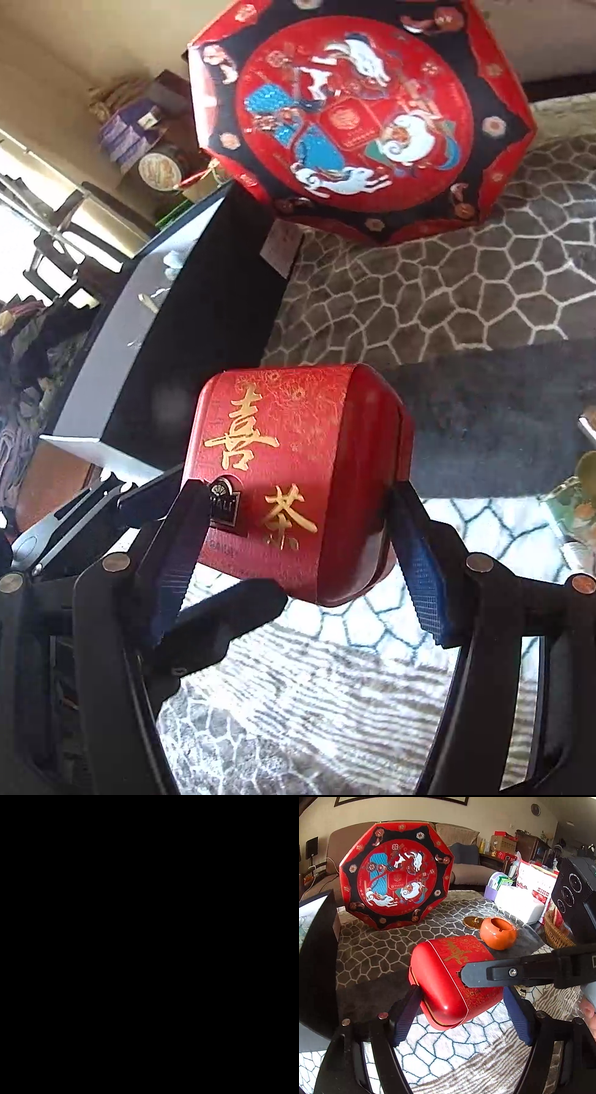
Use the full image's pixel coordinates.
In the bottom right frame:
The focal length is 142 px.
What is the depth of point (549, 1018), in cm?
6.5
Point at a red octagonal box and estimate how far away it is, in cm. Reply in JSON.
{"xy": [397, 874], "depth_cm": 23.9}
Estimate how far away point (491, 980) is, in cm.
9.2
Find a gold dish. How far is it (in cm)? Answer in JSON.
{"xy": [473, 922], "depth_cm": 38.8}
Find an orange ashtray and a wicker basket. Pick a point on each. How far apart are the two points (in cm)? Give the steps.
Orange ashtray: at (498, 933), depth ≈ 29.9 cm
Wicker basket: at (555, 931), depth ≈ 35.2 cm
Offset across the image ≈ 19.8 cm
Depth offset = 35.2 − 29.9 = 5.3 cm
Total distance = √(offset across the image² + depth offset²) = √(19.8² + 5.3²) = 20.5 cm
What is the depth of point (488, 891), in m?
0.575
